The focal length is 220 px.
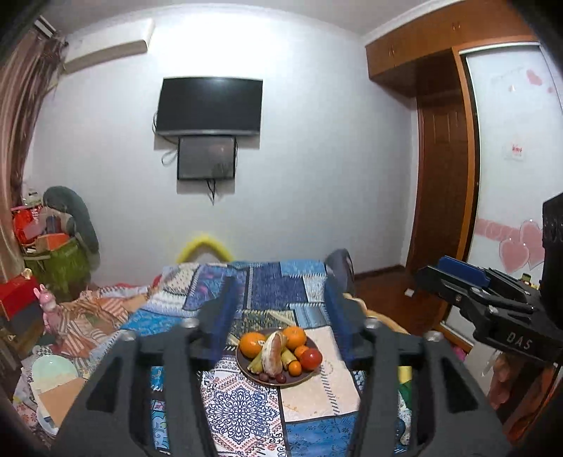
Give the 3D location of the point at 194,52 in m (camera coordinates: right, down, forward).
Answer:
(-0.659, -1.308, 1.122)

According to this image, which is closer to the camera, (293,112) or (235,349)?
(235,349)

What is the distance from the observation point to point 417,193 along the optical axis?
6.521ft

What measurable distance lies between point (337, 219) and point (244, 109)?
1163mm

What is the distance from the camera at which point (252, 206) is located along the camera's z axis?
155.5 cm

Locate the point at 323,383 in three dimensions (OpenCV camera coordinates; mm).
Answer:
(89, 337, 369)

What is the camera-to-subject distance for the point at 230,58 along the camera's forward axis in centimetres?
122.7

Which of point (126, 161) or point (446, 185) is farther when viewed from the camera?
point (446, 185)

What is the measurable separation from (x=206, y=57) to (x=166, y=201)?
3.670 feet

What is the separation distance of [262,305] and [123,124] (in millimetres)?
1510

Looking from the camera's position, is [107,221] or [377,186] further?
[377,186]

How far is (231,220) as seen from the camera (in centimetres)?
152.8

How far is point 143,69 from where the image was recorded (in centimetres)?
102.9

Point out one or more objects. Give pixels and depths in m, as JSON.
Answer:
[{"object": "patchwork bedspread", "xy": [246, 407], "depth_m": 0.296}, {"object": "peeled pomelo wedge", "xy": [274, 355], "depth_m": 0.383}, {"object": "dark round plate", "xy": [302, 380], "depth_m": 0.365}, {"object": "wall TV", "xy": [209, 105], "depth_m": 1.221}, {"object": "red tomato", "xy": [311, 358], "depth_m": 0.393}]

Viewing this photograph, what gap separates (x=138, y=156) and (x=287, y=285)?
1.30 metres

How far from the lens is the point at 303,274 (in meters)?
0.84

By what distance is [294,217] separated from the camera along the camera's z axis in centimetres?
168.2

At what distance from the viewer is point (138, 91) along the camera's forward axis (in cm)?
107.2
